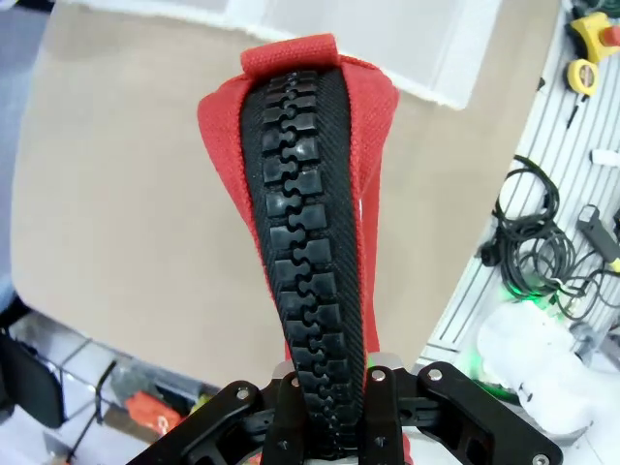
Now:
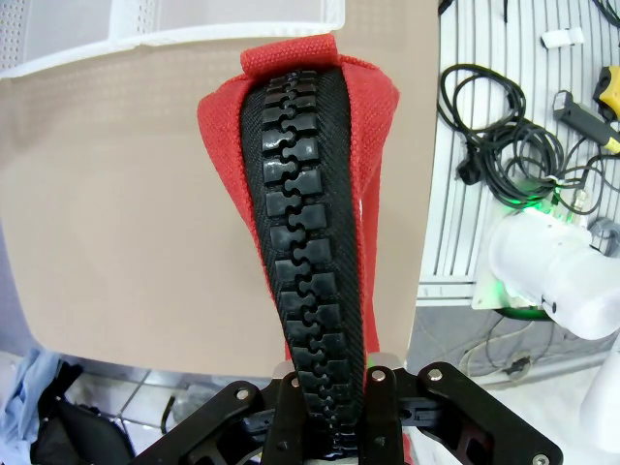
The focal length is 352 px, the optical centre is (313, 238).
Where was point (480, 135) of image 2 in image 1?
[510, 224]
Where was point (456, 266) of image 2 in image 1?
[447, 333]
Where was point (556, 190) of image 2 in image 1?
[557, 292]
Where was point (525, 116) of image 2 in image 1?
[554, 219]
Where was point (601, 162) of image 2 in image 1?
[601, 276]
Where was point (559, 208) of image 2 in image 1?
[554, 308]
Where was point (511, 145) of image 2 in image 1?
[533, 241]
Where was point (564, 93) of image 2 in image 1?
[593, 208]
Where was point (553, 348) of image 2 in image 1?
hidden
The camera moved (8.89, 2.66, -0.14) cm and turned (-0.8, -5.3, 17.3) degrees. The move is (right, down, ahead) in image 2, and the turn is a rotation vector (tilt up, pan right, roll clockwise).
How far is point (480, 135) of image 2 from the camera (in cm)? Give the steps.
Same point in image 1: (510, 224)
Lens distortion: too large to triangulate
Estimated depth ≈ 48.6 cm
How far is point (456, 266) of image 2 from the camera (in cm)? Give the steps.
Same point in image 1: (447, 333)
Lens distortion: too large to triangulate
Estimated depth ≈ 56.7 cm
